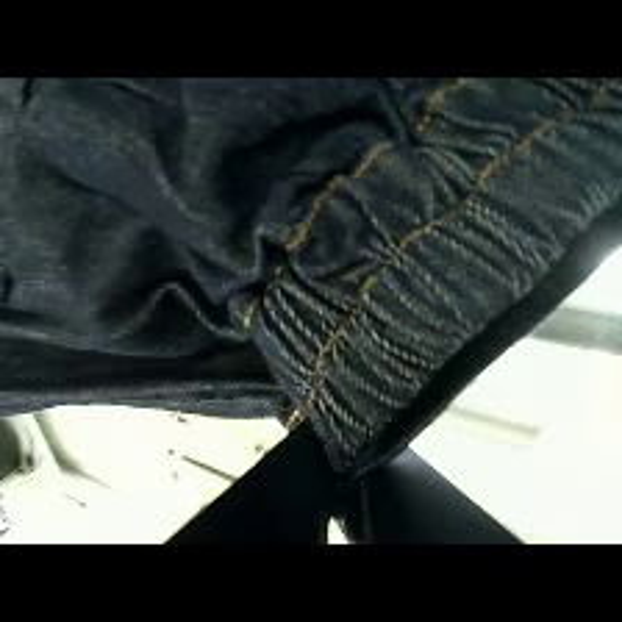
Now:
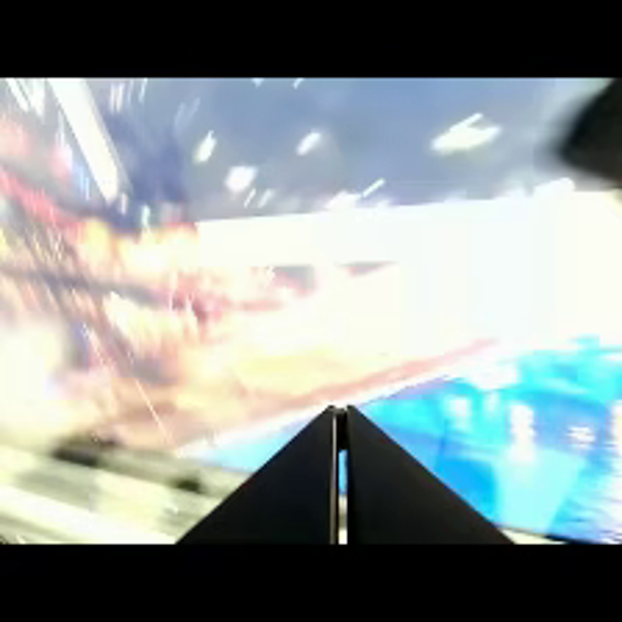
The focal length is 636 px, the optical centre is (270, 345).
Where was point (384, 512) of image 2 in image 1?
on the gripper
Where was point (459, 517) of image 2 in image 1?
on the gripper
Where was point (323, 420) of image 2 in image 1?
on the gripper
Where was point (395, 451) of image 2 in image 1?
on the gripper
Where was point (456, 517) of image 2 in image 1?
on the gripper
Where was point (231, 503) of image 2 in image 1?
on the gripper
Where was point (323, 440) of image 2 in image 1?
on the gripper
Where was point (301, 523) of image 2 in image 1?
on the gripper
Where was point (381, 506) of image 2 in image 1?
on the gripper
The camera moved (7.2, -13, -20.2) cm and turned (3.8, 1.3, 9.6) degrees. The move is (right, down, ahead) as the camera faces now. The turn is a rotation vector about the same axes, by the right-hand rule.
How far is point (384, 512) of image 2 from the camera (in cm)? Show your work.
Same point in image 1: it moves with the camera, so can't triangulate
Depth ≈ 10.8 cm
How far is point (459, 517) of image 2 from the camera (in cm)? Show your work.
Same point in image 1: it moves with the camera, so can't triangulate
Depth ≈ 10.5 cm
